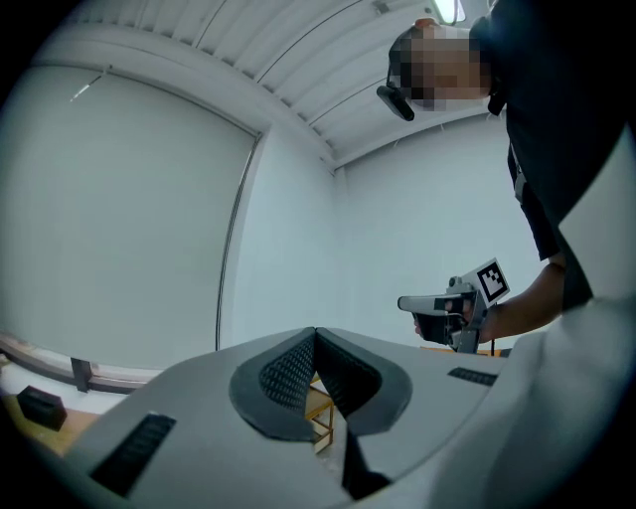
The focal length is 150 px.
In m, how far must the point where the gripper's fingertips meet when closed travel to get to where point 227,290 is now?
0.90

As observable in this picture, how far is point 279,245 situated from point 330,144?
159.1 cm

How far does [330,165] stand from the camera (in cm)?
183.2

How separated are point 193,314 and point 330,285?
1.09 metres

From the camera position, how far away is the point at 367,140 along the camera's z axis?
1.52m

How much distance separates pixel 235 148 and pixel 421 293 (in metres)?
1.98

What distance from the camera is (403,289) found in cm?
114.1

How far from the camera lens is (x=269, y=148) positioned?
1.17 m

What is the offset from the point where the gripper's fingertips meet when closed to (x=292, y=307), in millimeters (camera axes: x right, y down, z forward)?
(-181, 335, 937)

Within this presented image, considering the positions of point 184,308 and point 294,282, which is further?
point 294,282

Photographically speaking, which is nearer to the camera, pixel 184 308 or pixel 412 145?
pixel 184 308

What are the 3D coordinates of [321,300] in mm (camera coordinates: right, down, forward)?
(42, 405, 1271)

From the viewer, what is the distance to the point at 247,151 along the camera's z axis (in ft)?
3.78

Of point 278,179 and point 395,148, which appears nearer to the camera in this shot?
point 278,179

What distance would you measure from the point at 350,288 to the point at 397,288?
0.46 meters

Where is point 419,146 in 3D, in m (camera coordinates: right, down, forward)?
(1.129, -1.179, 1.244)

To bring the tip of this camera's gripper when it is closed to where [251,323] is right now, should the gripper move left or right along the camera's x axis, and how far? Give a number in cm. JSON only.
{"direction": "left", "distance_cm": 39.0}

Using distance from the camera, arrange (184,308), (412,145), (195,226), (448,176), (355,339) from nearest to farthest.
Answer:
(355,339), (184,308), (195,226), (448,176), (412,145)

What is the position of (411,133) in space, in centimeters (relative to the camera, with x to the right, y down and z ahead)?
(108.3, -137.3, 126.5)

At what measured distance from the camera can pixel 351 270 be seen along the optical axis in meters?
1.49

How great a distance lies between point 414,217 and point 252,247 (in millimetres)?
1356

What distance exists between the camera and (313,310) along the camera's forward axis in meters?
1.19

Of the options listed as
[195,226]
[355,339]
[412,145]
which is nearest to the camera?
[355,339]

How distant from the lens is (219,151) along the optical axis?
0.93 metres

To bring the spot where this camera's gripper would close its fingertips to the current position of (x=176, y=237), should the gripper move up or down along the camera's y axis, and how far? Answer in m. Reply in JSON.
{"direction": "up", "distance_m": 0.152}

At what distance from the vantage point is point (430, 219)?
1.11 meters

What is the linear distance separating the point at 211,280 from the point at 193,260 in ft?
0.53
